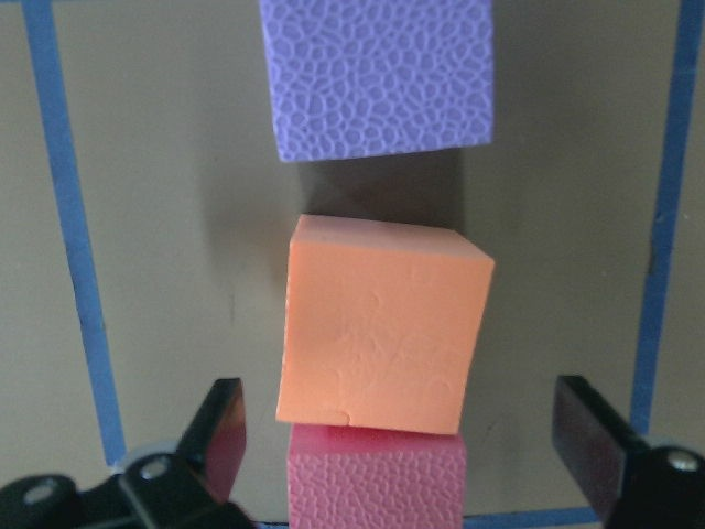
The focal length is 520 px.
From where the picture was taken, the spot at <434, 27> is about 13.1 cm away.
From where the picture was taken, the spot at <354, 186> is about 20.3 cm away.
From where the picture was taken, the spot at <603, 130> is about 20.0 cm away.
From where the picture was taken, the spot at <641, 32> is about 19.1 cm away.
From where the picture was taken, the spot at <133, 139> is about 19.4 cm away.
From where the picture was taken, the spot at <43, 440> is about 22.4 cm away.
